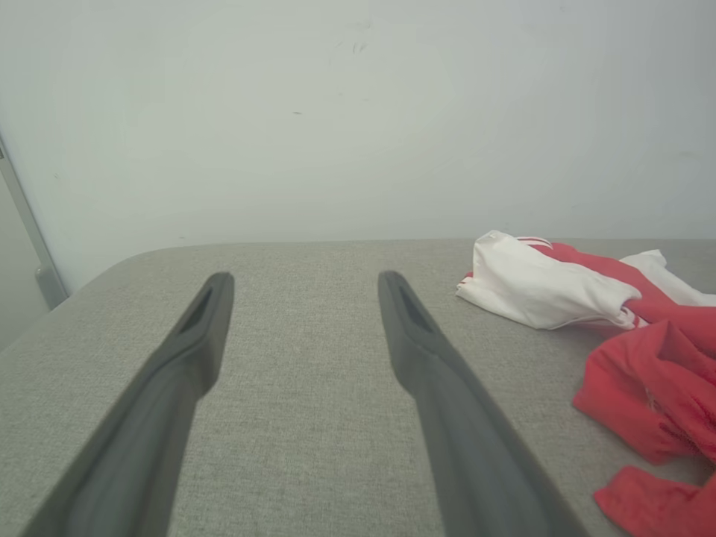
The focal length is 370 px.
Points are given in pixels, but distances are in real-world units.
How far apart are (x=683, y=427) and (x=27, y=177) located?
101.9 centimetres

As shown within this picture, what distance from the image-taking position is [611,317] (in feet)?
0.86

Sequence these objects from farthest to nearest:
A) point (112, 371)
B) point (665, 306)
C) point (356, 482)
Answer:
point (112, 371)
point (665, 306)
point (356, 482)

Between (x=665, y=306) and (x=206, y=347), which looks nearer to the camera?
(x=206, y=347)

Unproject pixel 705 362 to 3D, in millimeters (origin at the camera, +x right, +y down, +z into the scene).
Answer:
(206, 56, 229)

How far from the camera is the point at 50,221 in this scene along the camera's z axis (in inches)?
28.34

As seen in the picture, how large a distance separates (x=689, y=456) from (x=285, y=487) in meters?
0.24

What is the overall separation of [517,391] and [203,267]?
0.38 meters

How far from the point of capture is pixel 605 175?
66.3 centimetres

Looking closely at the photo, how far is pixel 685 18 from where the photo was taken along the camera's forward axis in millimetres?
550

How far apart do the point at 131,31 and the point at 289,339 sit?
0.61 metres

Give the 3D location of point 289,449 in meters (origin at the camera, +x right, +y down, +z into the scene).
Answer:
(-0.044, 0.116, 0.233)

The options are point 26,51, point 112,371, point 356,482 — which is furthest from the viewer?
point 26,51

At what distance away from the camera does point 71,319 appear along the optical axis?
36.9 cm

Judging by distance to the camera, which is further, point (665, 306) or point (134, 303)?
point (134, 303)

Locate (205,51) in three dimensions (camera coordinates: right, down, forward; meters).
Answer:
(-0.254, -0.365, 0.568)

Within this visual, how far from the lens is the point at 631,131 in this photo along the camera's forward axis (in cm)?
62.8

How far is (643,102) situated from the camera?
607mm

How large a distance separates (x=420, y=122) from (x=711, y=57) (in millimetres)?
457

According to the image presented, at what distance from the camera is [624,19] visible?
55.1 centimetres

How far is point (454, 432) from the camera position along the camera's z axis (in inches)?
2.48

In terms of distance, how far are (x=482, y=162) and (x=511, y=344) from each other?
1.422ft

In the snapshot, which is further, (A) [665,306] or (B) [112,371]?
(B) [112,371]
